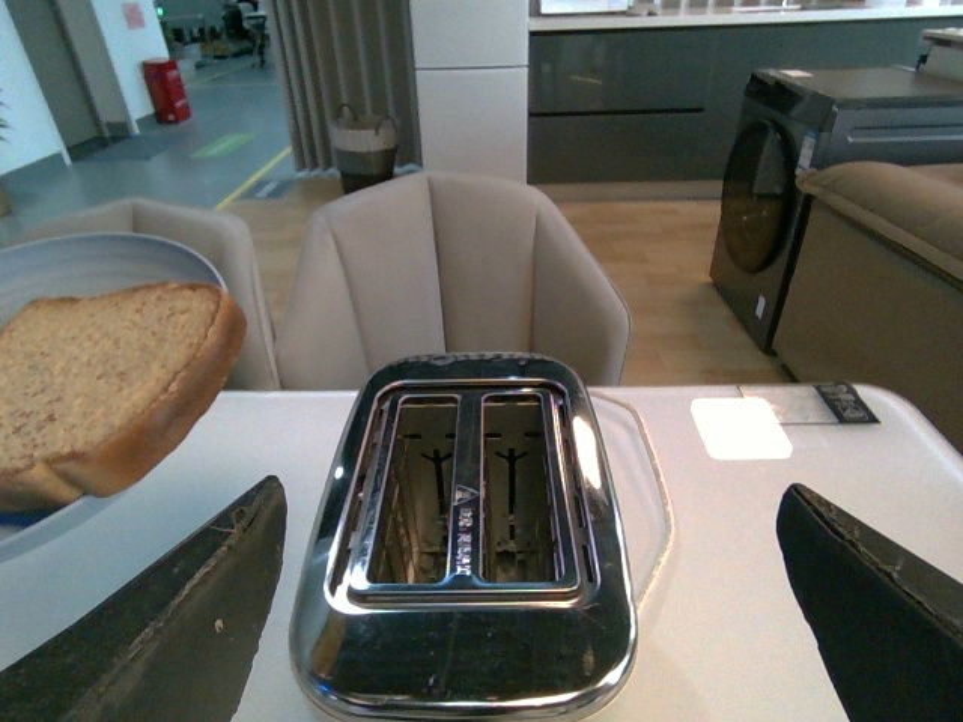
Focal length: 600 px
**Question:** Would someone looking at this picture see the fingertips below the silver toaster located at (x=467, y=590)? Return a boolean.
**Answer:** false

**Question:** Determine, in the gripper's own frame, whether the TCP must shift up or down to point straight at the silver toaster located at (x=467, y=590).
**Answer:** down

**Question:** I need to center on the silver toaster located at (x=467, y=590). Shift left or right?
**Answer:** left

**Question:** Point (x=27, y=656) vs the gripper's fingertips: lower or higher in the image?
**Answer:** lower

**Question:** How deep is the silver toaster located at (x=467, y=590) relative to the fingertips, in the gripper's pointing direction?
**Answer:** 0.102 metres

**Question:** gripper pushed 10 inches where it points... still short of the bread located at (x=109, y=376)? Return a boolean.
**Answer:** false

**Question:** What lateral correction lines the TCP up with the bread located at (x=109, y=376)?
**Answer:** left by 0.166 metres

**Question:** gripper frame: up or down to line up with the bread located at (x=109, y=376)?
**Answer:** down

